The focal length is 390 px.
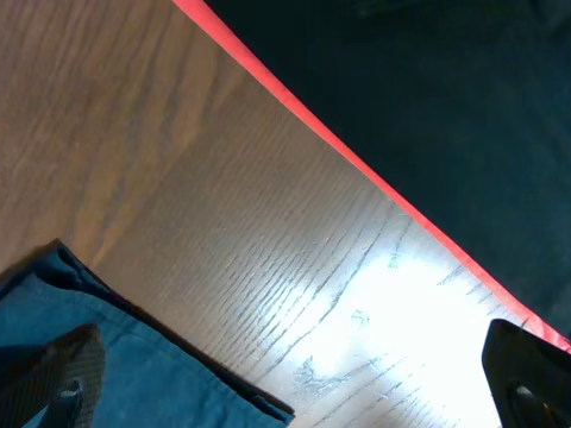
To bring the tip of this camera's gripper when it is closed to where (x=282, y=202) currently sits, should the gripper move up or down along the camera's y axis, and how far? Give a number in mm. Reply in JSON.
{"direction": "up", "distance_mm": 43}

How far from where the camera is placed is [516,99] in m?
0.26

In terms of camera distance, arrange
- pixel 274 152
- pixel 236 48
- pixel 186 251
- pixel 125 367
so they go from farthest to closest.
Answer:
pixel 125 367
pixel 186 251
pixel 274 152
pixel 236 48

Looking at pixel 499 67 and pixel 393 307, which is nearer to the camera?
pixel 499 67

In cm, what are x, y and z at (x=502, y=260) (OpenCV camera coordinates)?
(16.8, 3.6, 29.4)

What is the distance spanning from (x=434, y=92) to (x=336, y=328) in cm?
19.4

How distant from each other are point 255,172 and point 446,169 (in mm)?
137

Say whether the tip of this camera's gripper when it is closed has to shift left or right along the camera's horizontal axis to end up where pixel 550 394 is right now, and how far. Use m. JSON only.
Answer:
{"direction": "right", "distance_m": 0.049}

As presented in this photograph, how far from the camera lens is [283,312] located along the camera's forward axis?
0.31 metres

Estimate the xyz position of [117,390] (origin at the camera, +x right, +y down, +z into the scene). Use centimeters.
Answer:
(-14.2, 15.0, 32.7)

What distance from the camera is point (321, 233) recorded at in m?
0.29

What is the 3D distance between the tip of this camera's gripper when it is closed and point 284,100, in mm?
201

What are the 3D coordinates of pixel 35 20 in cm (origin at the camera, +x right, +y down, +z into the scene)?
(-16.2, -12.5, 24.9)

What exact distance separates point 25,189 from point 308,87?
0.710 ft

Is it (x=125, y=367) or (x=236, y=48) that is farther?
(x=125, y=367)

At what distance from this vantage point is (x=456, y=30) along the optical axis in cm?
24.8

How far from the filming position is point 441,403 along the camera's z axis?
1.100 feet

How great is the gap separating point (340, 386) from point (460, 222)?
0.17 m

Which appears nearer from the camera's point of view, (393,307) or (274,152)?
(274,152)

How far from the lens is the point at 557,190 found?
27.7cm

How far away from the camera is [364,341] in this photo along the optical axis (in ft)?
1.04

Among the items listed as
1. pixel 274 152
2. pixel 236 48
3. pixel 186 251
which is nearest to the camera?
pixel 236 48

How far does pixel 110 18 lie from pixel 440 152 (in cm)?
23.9

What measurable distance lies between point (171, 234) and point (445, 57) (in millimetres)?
228

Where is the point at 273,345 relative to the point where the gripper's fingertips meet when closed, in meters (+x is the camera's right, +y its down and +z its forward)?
(-0.011, 0.074, 0.223)

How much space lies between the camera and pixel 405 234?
29.2cm

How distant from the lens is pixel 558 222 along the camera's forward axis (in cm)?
28.4
